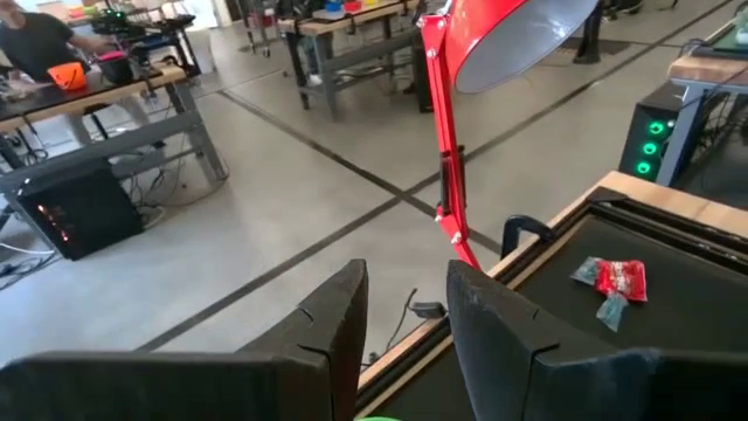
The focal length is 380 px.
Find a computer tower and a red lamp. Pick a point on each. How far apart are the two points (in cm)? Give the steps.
Computer tower: pixel (76, 204), depth: about 233.9 cm
Red lamp: pixel (507, 40), depth: about 30.7 cm
Gap in the image plane: about 198.4 cm
Depth gap = 233.9 - 30.7 = 203.2 cm
Straight-line distance = sqrt(gap in the image plane^2 + depth gap^2) = sqrt(198.4^2 + 203.2^2) = 284.0 cm
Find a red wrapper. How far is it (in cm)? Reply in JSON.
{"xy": [622, 278], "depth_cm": 62.4}
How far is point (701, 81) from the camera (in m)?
1.36
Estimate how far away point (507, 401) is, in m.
0.07
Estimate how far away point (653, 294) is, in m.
0.61
